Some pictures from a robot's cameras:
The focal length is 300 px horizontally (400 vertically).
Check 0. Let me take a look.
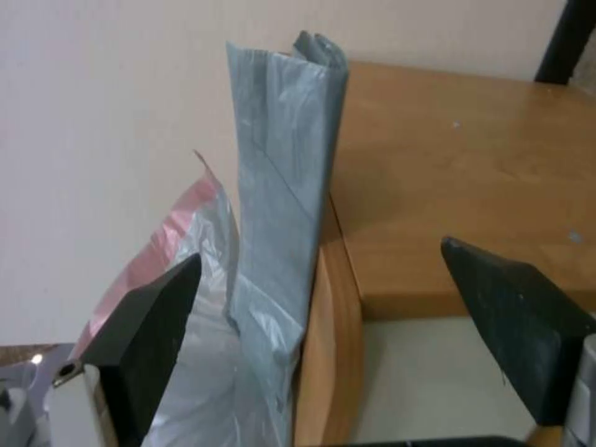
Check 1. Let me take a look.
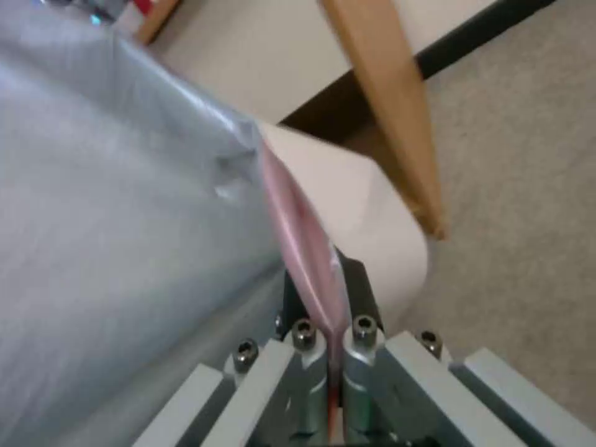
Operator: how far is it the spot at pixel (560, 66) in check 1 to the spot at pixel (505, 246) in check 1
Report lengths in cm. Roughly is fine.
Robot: That's roughly 27 centimeters.
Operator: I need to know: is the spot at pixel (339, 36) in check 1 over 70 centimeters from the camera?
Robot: no
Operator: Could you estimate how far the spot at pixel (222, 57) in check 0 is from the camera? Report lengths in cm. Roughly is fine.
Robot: 40 centimeters.
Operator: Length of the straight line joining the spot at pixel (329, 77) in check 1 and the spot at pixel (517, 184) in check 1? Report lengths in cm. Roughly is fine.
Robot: Somewhere around 34 centimeters.
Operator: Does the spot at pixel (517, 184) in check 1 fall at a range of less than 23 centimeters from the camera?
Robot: no
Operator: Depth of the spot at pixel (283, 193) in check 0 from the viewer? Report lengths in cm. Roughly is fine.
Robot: Looks like 14 centimeters.
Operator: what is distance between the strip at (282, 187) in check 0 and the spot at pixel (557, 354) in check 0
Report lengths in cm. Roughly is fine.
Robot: Best guess: 10 centimeters.
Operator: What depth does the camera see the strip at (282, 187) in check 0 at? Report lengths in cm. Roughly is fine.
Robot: I'd estimate 14 centimeters.
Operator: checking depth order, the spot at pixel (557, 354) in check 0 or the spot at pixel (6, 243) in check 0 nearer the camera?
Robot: The spot at pixel (557, 354) in check 0 sits closer.
